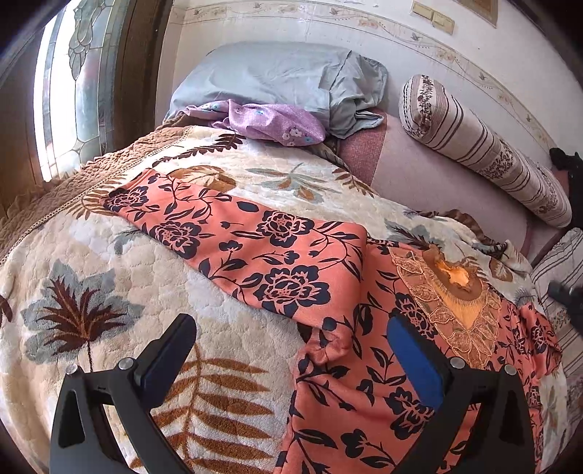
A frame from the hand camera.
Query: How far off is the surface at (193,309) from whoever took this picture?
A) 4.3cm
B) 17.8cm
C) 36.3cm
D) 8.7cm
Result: B
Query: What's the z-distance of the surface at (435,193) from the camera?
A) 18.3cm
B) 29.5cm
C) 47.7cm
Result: C
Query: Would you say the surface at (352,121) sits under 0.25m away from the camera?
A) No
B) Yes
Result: A
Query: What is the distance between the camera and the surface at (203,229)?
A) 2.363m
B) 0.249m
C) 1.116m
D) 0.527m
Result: B
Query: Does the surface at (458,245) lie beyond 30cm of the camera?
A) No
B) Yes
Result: B
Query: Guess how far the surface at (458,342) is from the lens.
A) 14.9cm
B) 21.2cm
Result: B
